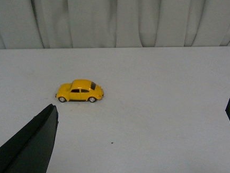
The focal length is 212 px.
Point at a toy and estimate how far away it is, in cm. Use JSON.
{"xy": [80, 92], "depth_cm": 45.3}
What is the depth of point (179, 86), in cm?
53.6
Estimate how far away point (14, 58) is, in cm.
65.6
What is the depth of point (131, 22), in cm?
59.3
